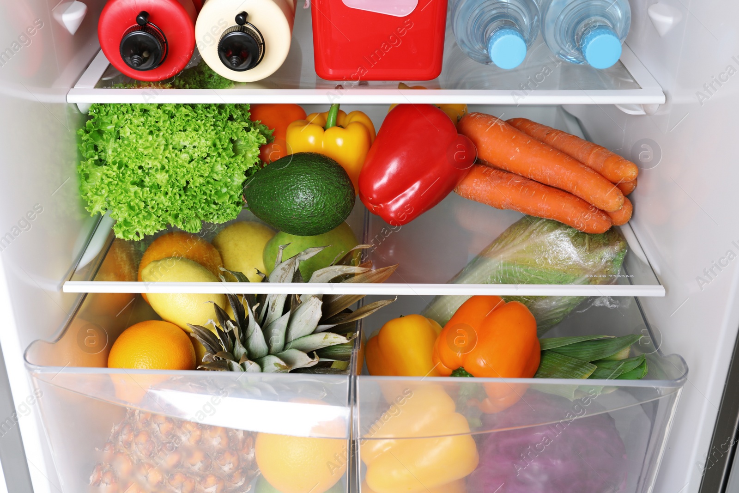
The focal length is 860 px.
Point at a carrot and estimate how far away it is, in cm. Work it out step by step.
Position in the image: (537, 160)
Opposite edges: (459, 122), (623, 203)
Size in the image = √((623 - 459)² + (203 - 122)²) = 183 px
Physical size ≈ 15.6 cm
Distance from the camera = focal length × physical size / size in the image = 860 × 15.6 / 183 = 73.3 cm
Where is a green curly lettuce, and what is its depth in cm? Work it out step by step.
Position in the image: (168, 163)
Opposite edges: (79, 173), (269, 138)
Size in the image = √((269 - 79)² + (173 - 138)²) = 193 px
Physical size ≈ 15.8 cm
Distance from the camera = focal length × physical size / size in the image = 860 × 15.8 / 193 = 70.4 cm
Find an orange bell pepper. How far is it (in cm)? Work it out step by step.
Position in the image: (490, 348)
Opposite edges: (463, 304), (519, 397)
Size in the image = √((519 - 463)² + (397 - 304)²) = 109 px
Physical size ≈ 9.0 cm
Distance from the camera = focal length × physical size / size in the image = 860 × 9.0 / 109 = 71.0 cm
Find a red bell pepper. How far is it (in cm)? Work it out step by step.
Position in the image: (414, 163)
Opposite edges: (375, 214), (448, 116)
Size in the image = √((448 - 375)² + (214 - 116)²) = 122 px
Physical size ≈ 10.3 cm
Distance from the camera = focal length × physical size / size in the image = 860 × 10.3 / 122 = 72.6 cm
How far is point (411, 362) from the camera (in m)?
0.746
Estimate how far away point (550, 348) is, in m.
0.745
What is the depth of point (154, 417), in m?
0.694
